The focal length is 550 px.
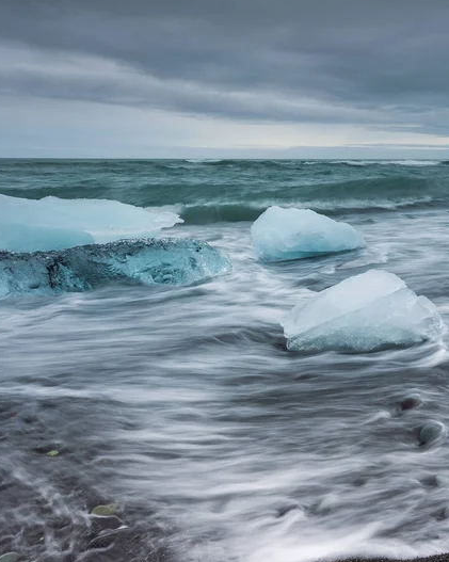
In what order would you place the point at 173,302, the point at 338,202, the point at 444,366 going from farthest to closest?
the point at 338,202
the point at 173,302
the point at 444,366

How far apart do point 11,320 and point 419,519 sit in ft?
13.0

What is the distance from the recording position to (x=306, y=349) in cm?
388

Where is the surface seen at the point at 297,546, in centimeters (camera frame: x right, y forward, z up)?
(24, 180, -87)

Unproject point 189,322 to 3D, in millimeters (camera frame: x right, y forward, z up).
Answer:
(-309, 4831, -365)

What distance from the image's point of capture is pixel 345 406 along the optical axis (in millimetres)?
3069

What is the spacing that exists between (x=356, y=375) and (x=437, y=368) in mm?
521

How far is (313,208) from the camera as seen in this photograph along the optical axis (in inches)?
577

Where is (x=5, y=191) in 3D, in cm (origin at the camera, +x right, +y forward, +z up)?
(-635, 1601, 260)

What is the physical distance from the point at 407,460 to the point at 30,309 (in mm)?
3901

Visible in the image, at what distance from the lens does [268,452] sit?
2548mm

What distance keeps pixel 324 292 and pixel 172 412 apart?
1.56 meters

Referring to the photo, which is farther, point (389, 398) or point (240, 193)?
point (240, 193)

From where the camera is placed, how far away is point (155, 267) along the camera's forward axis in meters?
6.10

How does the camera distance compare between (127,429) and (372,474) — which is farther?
(127,429)

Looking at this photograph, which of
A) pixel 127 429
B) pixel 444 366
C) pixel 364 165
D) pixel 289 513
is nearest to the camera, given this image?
pixel 289 513

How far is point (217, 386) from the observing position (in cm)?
344

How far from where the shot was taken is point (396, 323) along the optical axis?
385cm

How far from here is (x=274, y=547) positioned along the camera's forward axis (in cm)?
181

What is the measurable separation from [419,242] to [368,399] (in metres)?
6.61

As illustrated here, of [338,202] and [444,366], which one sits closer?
[444,366]

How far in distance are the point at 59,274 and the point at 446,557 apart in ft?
15.6

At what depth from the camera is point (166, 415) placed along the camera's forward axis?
302 centimetres
